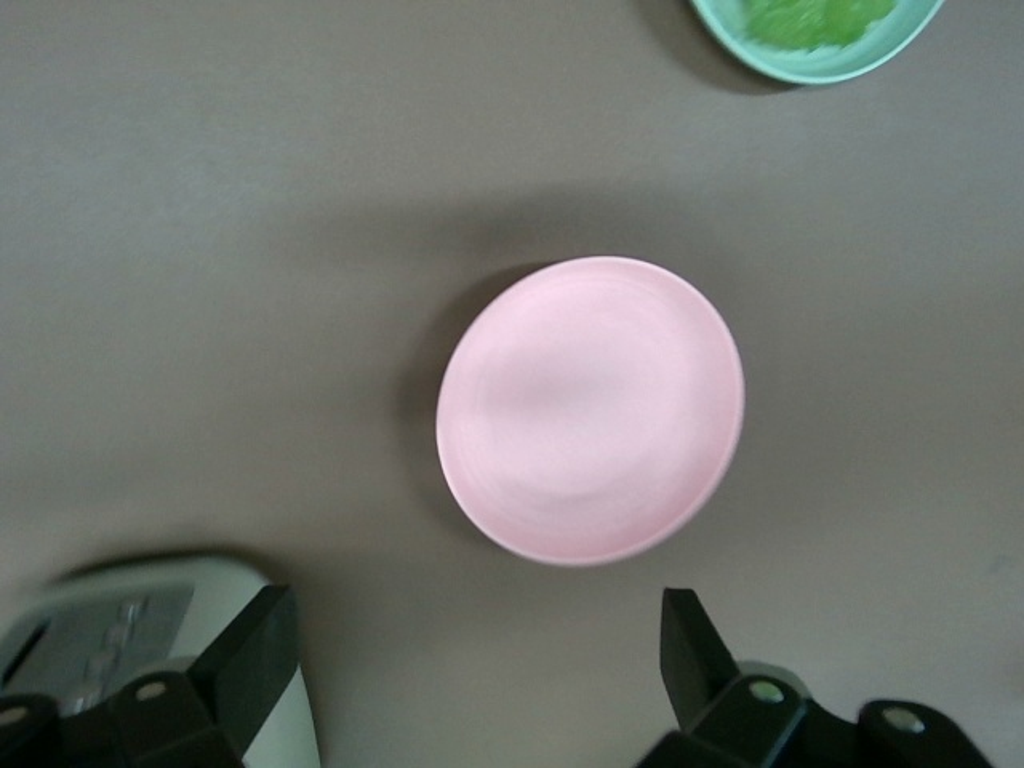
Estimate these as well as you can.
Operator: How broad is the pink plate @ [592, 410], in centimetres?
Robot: ~20.0 centimetres
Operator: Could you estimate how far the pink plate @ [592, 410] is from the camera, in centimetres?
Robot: ~41.1 centimetres
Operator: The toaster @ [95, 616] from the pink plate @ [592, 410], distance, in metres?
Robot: ~0.303 metres
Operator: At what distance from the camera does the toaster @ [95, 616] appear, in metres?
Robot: ~0.318 metres
